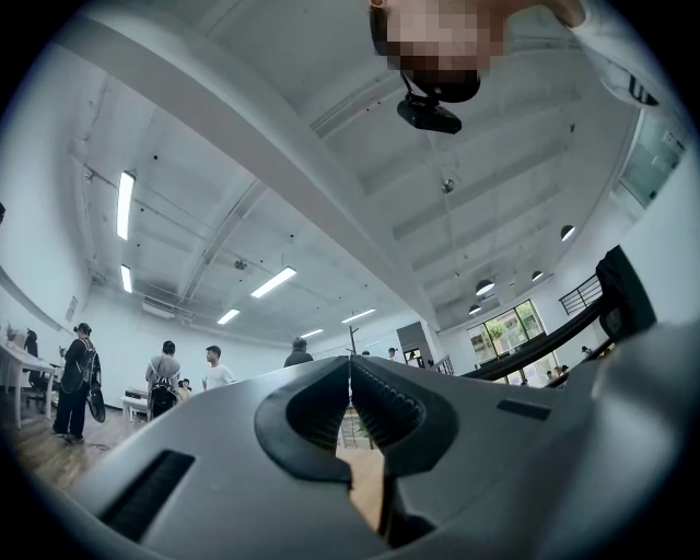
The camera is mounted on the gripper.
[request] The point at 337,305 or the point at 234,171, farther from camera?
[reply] Probably the point at 337,305.
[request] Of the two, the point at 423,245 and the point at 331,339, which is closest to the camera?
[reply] Pretty sure it's the point at 423,245.
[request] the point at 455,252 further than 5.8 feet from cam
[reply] Yes.
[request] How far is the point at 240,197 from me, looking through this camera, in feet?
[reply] That's 6.1 feet.
